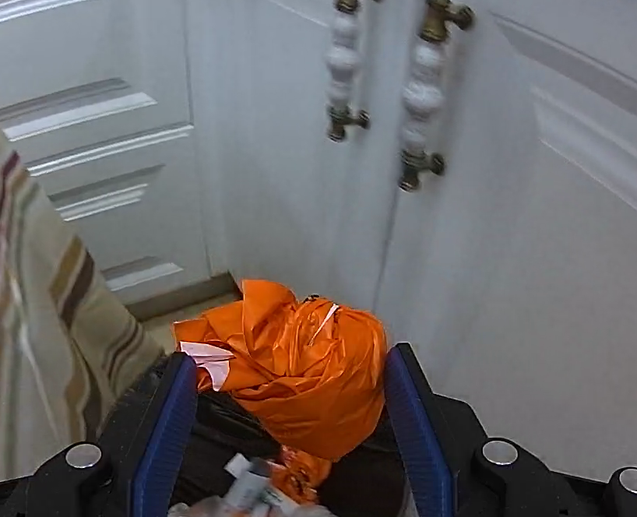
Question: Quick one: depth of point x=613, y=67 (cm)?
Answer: 16.0

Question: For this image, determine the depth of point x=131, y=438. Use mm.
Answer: 78

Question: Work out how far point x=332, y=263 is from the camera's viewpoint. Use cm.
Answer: 46.0

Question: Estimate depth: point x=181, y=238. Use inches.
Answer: 30.7

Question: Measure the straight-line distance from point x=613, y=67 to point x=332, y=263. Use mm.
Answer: 330

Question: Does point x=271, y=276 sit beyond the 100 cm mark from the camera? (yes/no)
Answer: No.

